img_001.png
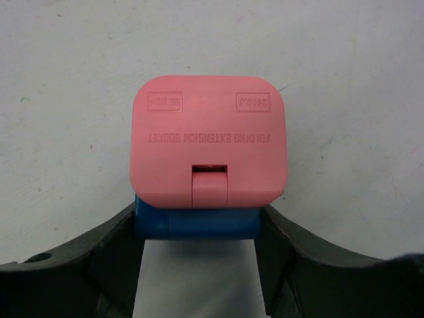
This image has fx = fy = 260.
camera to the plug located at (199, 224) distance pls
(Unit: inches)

Around 4.6 in.

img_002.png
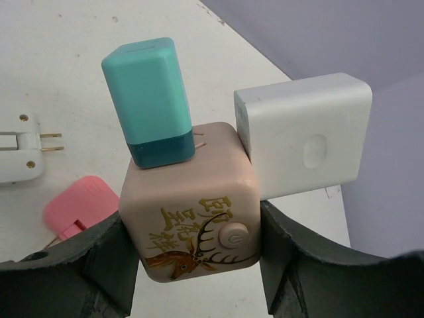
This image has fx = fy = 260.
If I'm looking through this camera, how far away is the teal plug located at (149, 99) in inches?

Somewhere near 3.6 in.

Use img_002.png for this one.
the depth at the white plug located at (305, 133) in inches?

Close to 4.3 in.

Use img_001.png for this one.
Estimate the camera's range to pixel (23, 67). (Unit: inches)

8.2 in.

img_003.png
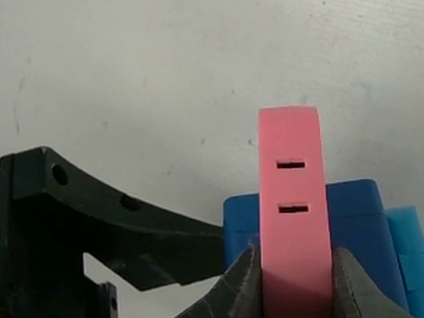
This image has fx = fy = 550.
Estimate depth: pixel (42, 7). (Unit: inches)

The camera is 17.6 in from pixel (42, 7).

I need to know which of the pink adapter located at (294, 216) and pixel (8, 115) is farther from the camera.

I think pixel (8, 115).

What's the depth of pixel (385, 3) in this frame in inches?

It's about 11.5 in away.

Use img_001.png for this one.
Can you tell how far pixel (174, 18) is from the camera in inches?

Close to 9.4 in.

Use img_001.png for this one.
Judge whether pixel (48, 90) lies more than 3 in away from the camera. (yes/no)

Yes

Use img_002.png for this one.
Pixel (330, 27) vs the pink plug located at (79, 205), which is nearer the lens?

The nearer one is the pink plug located at (79, 205).

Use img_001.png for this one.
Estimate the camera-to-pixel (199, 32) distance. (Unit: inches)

9.2 in or so.

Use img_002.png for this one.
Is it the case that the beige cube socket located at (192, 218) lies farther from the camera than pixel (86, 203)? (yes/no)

No

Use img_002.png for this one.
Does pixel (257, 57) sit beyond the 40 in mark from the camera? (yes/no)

No

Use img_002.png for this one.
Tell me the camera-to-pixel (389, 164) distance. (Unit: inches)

26.2 in, roughly.

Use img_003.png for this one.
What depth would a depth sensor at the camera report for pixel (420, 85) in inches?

Pixel (420, 85) sits about 11.2 in away.

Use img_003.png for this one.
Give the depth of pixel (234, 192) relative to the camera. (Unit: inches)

Approximately 14.1 in.

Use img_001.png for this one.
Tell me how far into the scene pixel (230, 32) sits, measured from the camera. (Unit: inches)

Looks like 9.3 in.

